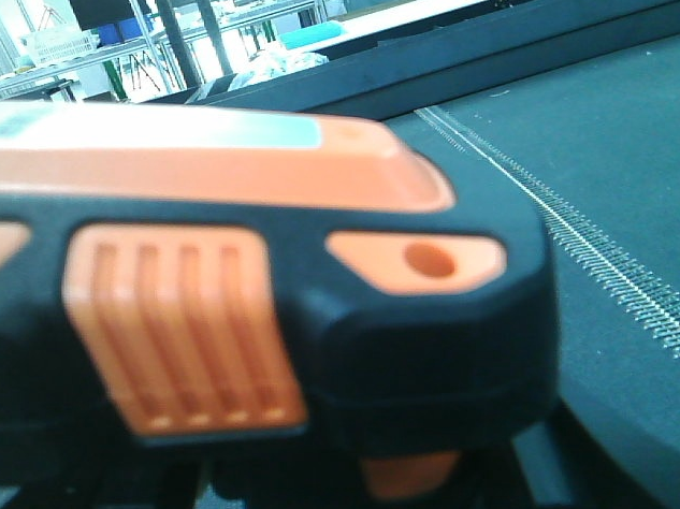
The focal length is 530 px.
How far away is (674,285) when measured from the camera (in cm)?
29.0

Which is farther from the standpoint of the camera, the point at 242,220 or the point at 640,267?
the point at 640,267

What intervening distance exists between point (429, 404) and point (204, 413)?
0.095 ft

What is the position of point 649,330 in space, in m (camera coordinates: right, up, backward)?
(0.153, -0.038, -0.268)

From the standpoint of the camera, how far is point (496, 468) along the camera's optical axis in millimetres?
77

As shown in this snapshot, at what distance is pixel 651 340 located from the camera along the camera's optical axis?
262 millimetres

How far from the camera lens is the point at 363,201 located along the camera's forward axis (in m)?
0.07

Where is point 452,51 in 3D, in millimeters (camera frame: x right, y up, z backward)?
(143, 259, -670)

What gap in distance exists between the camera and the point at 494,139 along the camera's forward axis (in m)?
0.54

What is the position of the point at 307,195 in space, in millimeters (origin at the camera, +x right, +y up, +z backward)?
(-4, 7, -66)

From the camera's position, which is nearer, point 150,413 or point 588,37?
point 150,413

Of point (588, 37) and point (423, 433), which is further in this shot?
point (588, 37)

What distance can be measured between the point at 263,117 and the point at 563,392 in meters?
0.07

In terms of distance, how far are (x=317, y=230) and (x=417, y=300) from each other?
1.5cm

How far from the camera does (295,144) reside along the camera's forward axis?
7.5cm

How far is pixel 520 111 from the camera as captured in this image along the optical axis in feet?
1.93

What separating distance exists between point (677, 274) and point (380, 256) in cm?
29.8

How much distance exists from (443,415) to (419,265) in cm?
2.3

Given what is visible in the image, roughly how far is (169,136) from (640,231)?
34.1cm

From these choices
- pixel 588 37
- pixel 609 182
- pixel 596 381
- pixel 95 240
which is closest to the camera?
pixel 95 240

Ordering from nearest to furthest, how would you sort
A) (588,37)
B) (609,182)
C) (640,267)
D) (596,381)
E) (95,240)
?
(95,240) → (596,381) → (640,267) → (609,182) → (588,37)

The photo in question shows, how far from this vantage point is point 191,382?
6.1 cm

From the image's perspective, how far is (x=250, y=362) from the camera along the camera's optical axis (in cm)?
6.0
